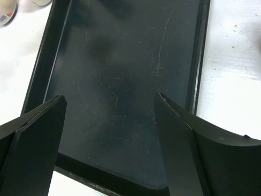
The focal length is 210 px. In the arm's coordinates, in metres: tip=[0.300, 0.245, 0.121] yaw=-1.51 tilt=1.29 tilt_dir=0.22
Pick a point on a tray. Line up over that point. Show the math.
Tray: pixel (131, 48)
Spot straight below the gripper: (158, 118)
Error right in the picture ~ -0.026 m
Error up in the picture ~ 0.090 m
Picture right, in the arm's axes = (cos(yaw), sin(yaw)) = (cos(-1.51), sin(-1.51)) = (0.061, -0.998)
Picture up, in the arm's axes = (-sin(yaw), cos(yaw)) = (0.998, 0.061)
Move = error right * picture right + error up * picture up = -0.026 * (0.061, -0.998) + 0.090 * (0.998, 0.061) = (0.088, 0.031) m
Target = tip + move = (0.300, 0.245) + (0.088, 0.031) = (0.388, 0.276) m
Distance to move = sqrt(0.088**2 + 0.031**2) = 0.093 m
Lined up already (within 0.02 m)? 0.093 >= 0.02, so no
